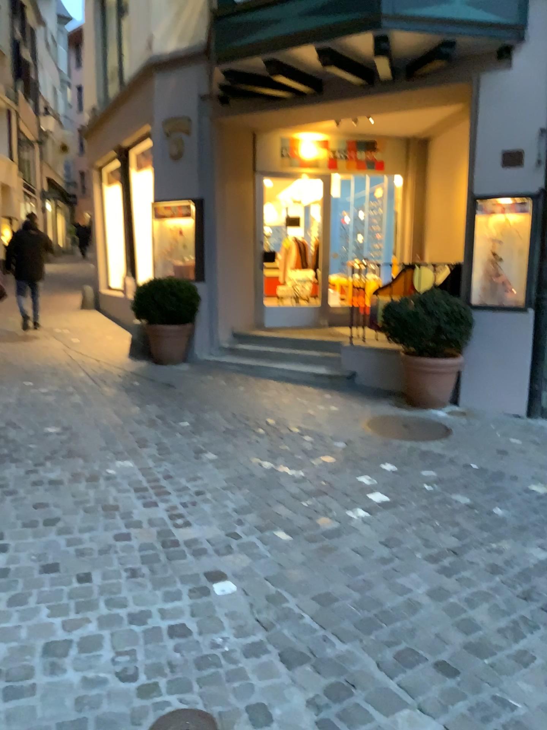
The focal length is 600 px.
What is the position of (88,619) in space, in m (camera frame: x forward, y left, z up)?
(2.17, 0.66, -0.94)

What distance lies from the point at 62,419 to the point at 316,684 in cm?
329

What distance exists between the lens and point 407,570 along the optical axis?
2.60 meters

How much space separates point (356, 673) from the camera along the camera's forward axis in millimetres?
1938

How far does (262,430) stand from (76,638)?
257 centimetres

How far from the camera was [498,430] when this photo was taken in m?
4.75

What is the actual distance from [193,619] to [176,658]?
221mm

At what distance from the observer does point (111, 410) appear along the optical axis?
4.90 m

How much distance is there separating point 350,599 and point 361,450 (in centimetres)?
187

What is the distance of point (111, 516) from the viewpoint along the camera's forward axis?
3.02 metres

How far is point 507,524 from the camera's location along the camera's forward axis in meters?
3.09

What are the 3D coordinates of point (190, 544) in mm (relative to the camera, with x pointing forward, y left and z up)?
(2766, 375, -862)

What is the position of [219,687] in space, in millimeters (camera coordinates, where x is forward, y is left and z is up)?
(1862, 164, -1021)

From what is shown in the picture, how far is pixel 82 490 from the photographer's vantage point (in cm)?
331

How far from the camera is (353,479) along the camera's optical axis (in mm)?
3645

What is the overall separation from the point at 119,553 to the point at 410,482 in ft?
5.92

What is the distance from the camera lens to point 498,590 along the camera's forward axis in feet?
8.10
